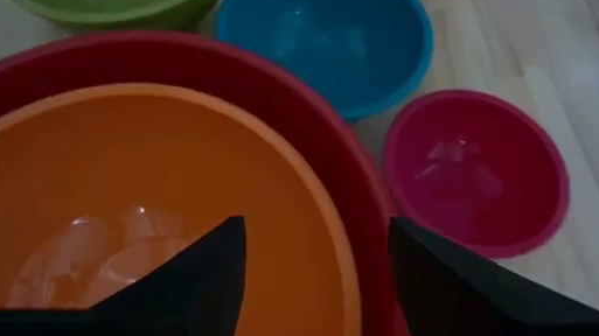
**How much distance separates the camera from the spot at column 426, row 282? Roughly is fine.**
Around 8 cm.

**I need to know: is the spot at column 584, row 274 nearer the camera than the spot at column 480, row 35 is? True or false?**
True.

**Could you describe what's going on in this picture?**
Several colourful round containers are seen from close above, with a big orange one sitting inside a dark red one on the left. Smaller blue and pink ones are to the right, and part of a green one shows at the top left. Two dark gripper fingers reach in from the bottom edge.

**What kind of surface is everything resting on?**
They are on a pale, light-coloured surface that looks like it could be wood.

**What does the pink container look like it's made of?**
It looks like smooth, shiny plastic.

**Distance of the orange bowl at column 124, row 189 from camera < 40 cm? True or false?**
True.

